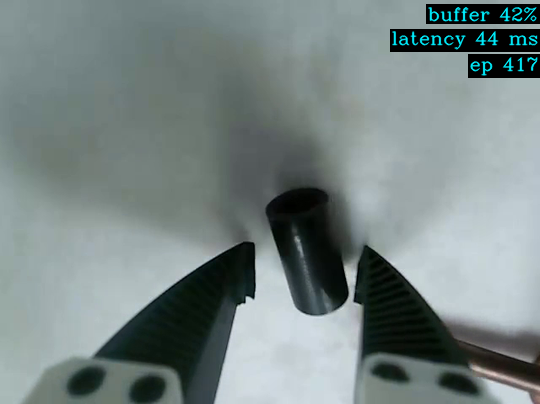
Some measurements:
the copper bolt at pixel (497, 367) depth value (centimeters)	13.0
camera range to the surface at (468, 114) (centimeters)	10.5
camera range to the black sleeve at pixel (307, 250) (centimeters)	10.8
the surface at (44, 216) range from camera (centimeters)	12.1
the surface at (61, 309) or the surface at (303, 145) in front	surface at (303, 145)
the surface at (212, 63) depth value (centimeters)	9.9
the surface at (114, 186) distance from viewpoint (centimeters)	11.7
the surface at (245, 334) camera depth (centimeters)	14.3
